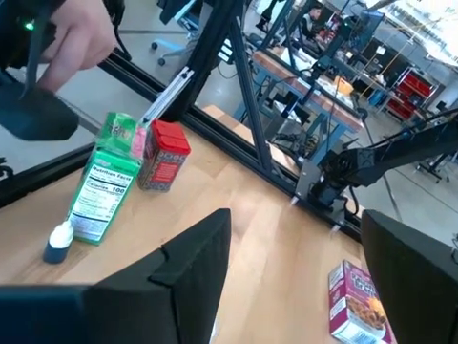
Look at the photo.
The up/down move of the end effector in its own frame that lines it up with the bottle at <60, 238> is 0.103 meters down.
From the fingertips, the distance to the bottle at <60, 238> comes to 0.271 meters.
